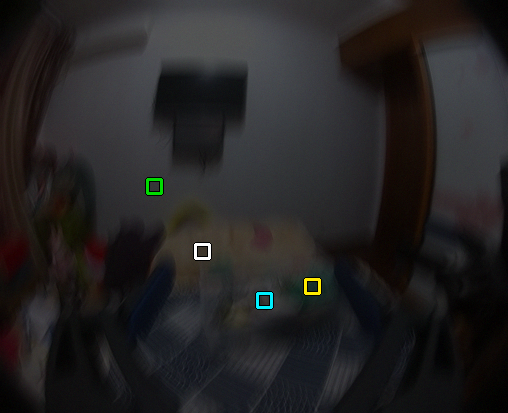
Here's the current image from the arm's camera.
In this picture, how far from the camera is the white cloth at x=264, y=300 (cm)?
25.8
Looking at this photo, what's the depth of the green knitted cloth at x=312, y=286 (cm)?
27.9
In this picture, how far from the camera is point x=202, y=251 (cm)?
73.9
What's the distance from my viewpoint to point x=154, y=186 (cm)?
143.9
